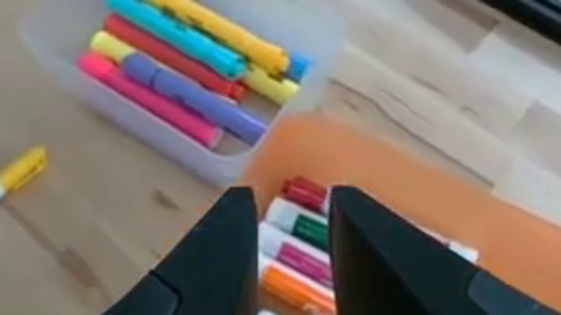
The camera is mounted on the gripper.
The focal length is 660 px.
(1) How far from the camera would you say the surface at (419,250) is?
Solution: Seen from the camera, the surface at (419,250) lies at a depth of 83 millimeters.
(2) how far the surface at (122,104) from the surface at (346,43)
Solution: Taking depth into account, the surface at (122,104) and the surface at (346,43) are 179 millimeters apart.
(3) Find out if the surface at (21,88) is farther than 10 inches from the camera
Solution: yes
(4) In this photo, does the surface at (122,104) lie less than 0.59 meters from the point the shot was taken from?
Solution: yes
